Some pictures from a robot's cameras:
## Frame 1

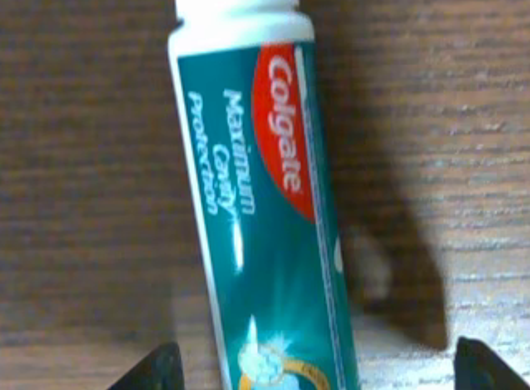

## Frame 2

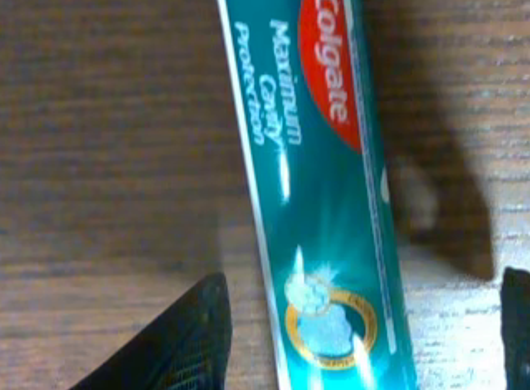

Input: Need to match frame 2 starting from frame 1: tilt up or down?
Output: Down.
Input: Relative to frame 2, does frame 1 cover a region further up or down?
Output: Up.
